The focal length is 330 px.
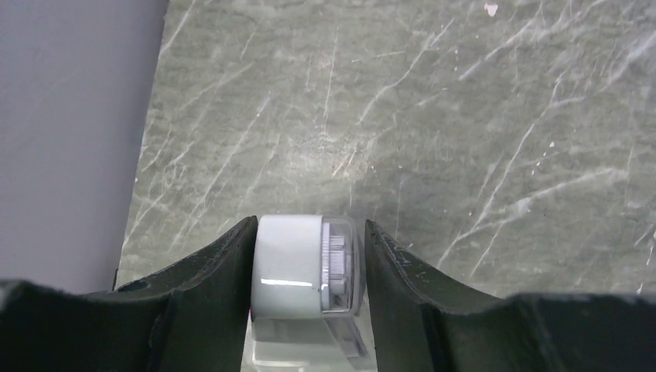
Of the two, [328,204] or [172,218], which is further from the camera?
[172,218]

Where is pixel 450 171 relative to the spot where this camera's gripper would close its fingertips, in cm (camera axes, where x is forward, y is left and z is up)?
(16.5, -12.3, 3.3)

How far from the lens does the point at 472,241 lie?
0.313 meters

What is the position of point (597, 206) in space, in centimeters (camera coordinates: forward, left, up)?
(29.7, -24.3, -1.7)

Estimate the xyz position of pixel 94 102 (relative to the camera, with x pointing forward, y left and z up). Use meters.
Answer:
(0.321, 0.226, 0.083)

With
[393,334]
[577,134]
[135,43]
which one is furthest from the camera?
[135,43]

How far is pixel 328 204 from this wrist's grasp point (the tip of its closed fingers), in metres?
0.183

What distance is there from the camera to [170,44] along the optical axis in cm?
35.4

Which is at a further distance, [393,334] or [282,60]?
[282,60]

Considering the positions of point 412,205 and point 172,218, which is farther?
point 172,218

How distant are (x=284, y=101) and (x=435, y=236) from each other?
198 mm

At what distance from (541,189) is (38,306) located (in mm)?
352

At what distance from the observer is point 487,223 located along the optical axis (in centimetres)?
31.1

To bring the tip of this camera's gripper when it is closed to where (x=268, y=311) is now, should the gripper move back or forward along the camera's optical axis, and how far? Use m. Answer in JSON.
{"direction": "back", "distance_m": 0.027}

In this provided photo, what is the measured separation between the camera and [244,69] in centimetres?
34.2

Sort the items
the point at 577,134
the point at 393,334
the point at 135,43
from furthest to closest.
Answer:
1. the point at 135,43
2. the point at 577,134
3. the point at 393,334

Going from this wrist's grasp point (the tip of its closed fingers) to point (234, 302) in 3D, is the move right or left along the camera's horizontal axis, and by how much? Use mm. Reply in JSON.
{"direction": "left", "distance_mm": 21}

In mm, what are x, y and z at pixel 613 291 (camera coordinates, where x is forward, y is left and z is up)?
(297, -258, -92)

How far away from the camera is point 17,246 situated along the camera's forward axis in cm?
28.7

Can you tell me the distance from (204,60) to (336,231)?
0.974 ft

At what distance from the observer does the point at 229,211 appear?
34.8 cm

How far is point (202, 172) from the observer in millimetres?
351

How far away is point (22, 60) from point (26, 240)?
0.153 meters

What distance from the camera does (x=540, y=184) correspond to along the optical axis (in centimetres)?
30.3

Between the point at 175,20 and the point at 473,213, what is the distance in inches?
14.31

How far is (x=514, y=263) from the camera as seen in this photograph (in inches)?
12.14

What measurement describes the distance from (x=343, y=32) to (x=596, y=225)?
0.295 m
